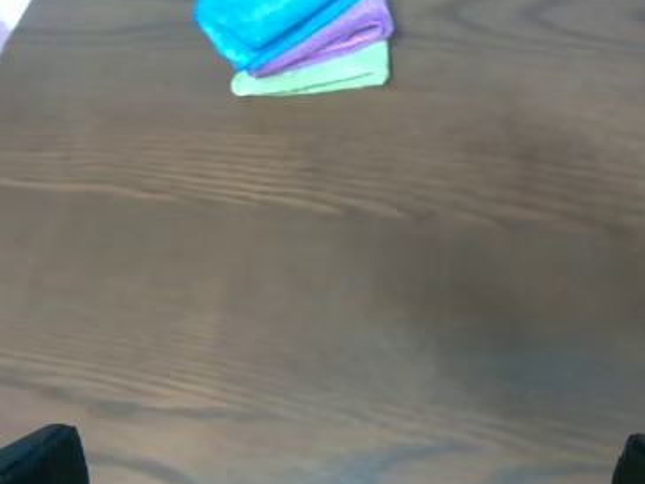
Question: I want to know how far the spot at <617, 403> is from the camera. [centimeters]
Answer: About 39.5 cm.

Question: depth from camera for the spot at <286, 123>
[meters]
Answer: Looks like 0.571 m.

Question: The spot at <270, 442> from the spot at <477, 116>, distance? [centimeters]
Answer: Estimated: 34.0 cm.

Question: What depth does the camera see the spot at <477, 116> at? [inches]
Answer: Looks like 20.9 in.

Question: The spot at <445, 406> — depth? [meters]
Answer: It's roughly 0.419 m from the lens.

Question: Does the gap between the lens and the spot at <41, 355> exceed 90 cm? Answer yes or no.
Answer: No

